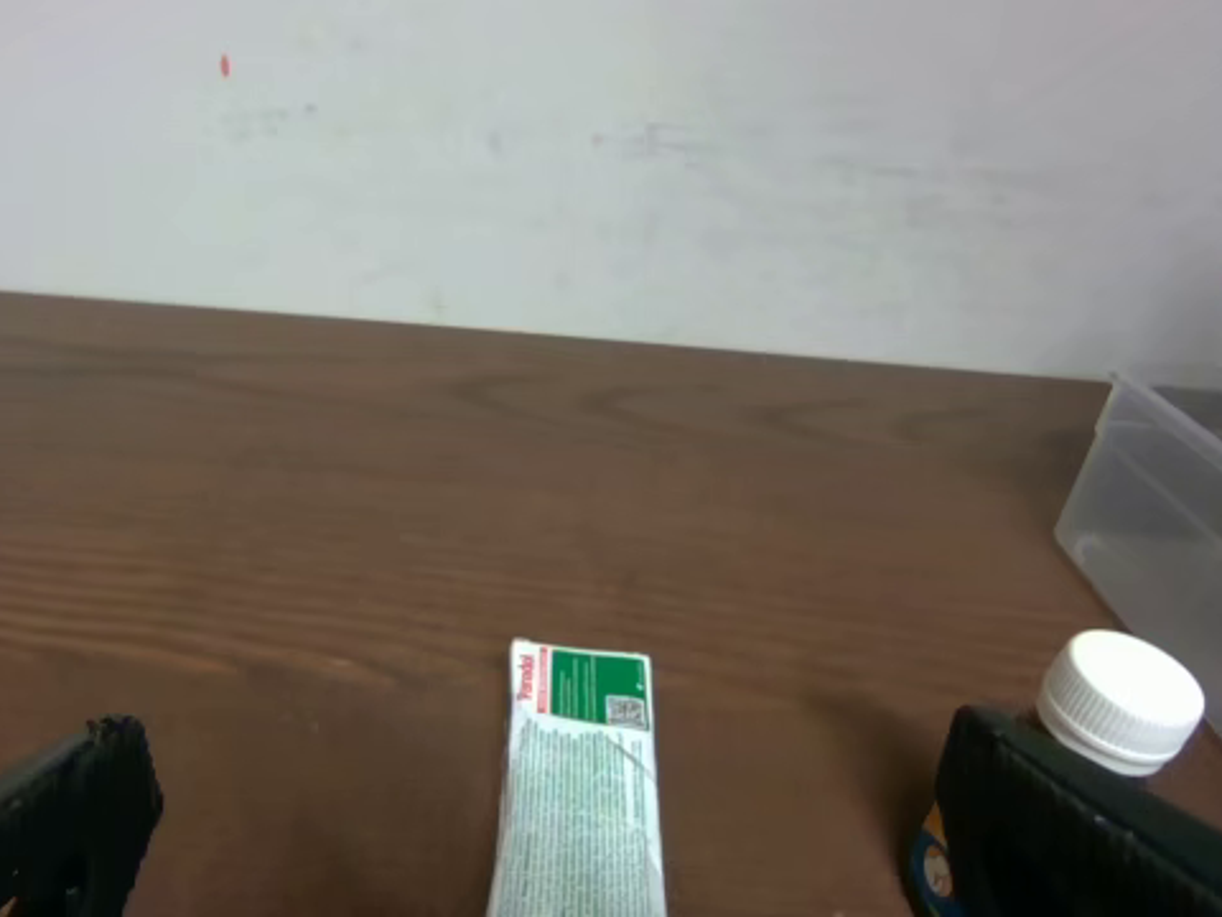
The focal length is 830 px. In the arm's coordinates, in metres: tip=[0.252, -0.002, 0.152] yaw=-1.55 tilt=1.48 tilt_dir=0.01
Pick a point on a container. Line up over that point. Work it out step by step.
Container: pixel (1197, 531)
Spot straight below the gripper: below the image
Gap right in the image ~ 0.294 m
Gap up in the image ~ 0.219 m
Image right, in the arm's axes = (cos(yaw), sin(yaw)) = (cos(-1.55), sin(-1.55)) = (0.021, -1.000)
Image up, in the arm's axes = (-sin(yaw), cos(yaw)) = (1.000, 0.021)
Move = gap right * image right + gap up * image up = 0.294 * (0.021, -1.000) + 0.219 * (1.000, 0.021) = (0.225, -0.289) m
Target = tip + move = (0.252, -0.002) + (0.225, -0.289) = (0.477, -0.291) m
Length of the move = sqrt(0.225**2 + (-0.289)**2) = 0.366 m
Already lined up (within 0.02 m)? 0.366 >= 0.02, so no
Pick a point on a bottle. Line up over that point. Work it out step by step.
Bottle: pixel (1118, 709)
Spot straight below the gripper: below the image
Gap right in the image ~ 0.146 m
Gap up in the image ~ 0.072 m
Image right, in the arm's axes = (cos(yaw), sin(yaw)) = (cos(-1.55), sin(-1.55)) = (0.021, -1.000)
Image up, in the arm's axes = (-sin(yaw), cos(yaw)) = (1.000, 0.021)
Move = gap right * image right + gap up * image up = 0.146 * (0.021, -1.000) + 0.072 * (1.000, 0.021) = (0.075, -0.144) m
Target = tip + move = (0.252, -0.002) + (0.075, -0.144) = (0.327, -0.146) m
Length of the move = sqrt(0.075**2 + (-0.144)**2) = 0.162 m
Already lined up (within 0.02 m)? 0.162 >= 0.02, so no
